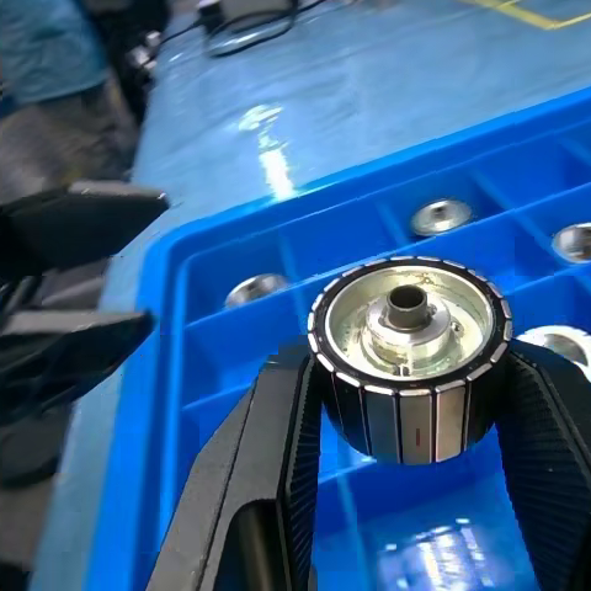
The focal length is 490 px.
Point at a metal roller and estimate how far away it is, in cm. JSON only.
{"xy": [410, 333], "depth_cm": 8.4}
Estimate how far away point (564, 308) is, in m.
0.19
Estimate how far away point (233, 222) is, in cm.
23.4
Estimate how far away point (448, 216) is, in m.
0.24
